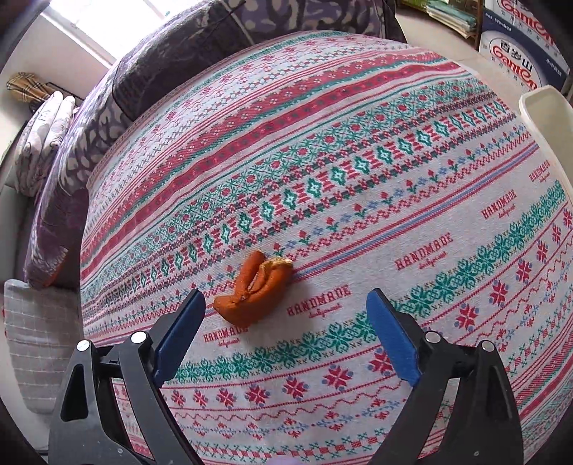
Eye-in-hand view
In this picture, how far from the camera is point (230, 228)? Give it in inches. 6.2 in
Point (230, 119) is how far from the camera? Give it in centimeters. 18.3 cm
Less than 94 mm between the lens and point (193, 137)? no
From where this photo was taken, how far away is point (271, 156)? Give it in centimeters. 16.1 cm
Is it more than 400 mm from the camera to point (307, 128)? no
